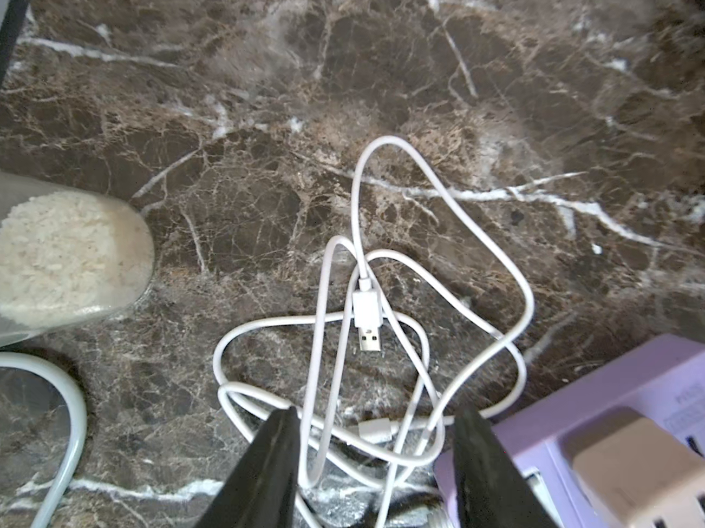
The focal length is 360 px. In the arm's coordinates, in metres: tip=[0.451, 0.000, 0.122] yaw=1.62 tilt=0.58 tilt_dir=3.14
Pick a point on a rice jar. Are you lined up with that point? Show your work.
Rice jar: pixel (54, 258)
Where the gripper would land: (367, 344)
Gap right in the picture ≈ -0.125 m
Gap up in the picture ≈ 0.043 m
Picture right, in the arm's axes = (cos(yaw), sin(yaw)) = (cos(1.62), sin(1.62)) = (-0.049, 0.999)
Picture up, in the arm's axes = (-sin(yaw), cos(yaw)) = (-0.999, -0.049)
Move = gap right · picture right + gap up · picture up = -0.125 · (-0.049, 0.999) + 0.043 · (-0.999, -0.049) = (-0.037, -0.127) m
Target = tip + move = (0.451, 0.000) + (-0.037, -0.127) = (0.414, -0.127) m
Distance to move = √((-0.037)² + (-0.127)²) = 0.132 m
Lined up (within 0.02 m)? 0.132 ≥ 0.02, so no
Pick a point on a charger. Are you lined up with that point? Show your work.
Charger: pixel (645, 483)
Where the gripper would land: (367, 344)
Gap right in the picture ≈ 0.104 m
Gap up in the picture ≈ -0.038 m
Picture right, in the arm's axes = (cos(yaw), sin(yaw)) = (cos(1.62), sin(1.62)) = (-0.049, 0.999)
Picture up, in the arm's axes = (-sin(yaw), cos(yaw)) = (-0.999, -0.049)
Move = gap right · picture right + gap up · picture up = 0.104 · (-0.049, 0.999) + (-0.038) · (-0.999, -0.049) = (0.033, 0.106) m
Target = tip + move = (0.451, 0.000) + (0.033, 0.106) = (0.484, 0.106) m
Distance to move = √(0.033² + 0.106²) = 0.111 m
Lined up (within 0.02 m)? 0.111 ≥ 0.02, so no
